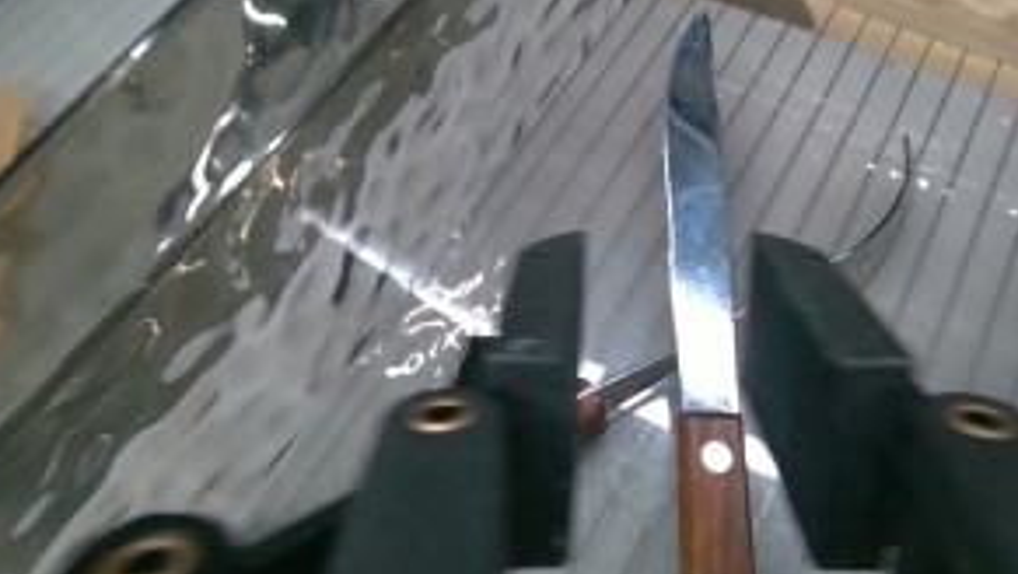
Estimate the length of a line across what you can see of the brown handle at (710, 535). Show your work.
Physical span ≈ 1.4 cm
Edges: (681, 538), (751, 533)
Span in pixels = √((751 − 681)² + (538 − 533)²) = 70 px
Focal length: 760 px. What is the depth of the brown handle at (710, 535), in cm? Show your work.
Depth = focal length × physical span / span in pixels = 760 × 1.4 / 70 = 15.2 cm
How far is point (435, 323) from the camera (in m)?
0.191
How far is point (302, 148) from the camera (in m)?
0.135
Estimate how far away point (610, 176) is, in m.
0.211
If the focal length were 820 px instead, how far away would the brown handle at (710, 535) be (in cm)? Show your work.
Depth = focal length × physical span / span in pixels = 820 × 1.4 / 70 = 16.4 cm
